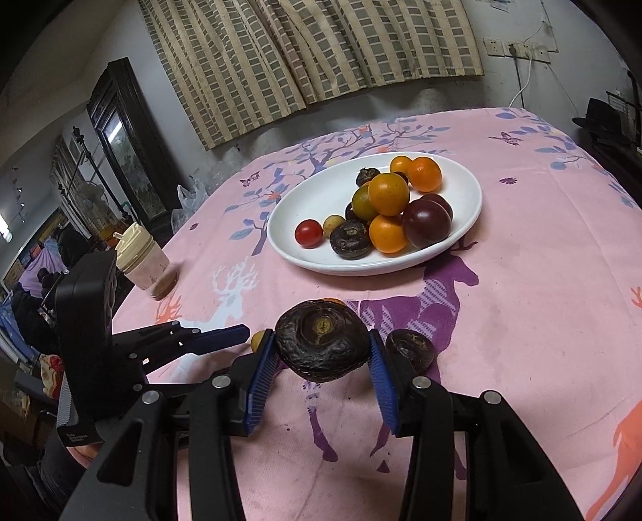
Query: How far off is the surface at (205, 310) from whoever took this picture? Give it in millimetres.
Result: 286 mm
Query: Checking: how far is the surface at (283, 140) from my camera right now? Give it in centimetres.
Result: 113.5 cm
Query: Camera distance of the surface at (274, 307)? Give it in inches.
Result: 9.6 in
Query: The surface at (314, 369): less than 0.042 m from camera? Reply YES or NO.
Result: NO
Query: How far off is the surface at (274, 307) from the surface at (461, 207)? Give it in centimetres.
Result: 22.6 cm
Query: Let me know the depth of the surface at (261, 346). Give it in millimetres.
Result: 103 mm
